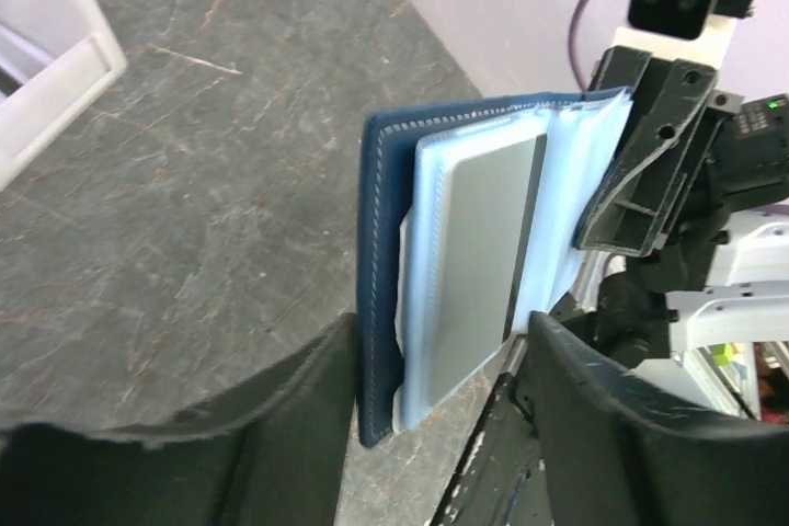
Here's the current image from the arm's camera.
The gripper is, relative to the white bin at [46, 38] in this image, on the right.
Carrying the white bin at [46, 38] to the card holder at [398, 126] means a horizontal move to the right in the frame.
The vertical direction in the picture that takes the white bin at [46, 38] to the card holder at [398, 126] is down.
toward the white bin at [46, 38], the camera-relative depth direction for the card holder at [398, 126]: farther
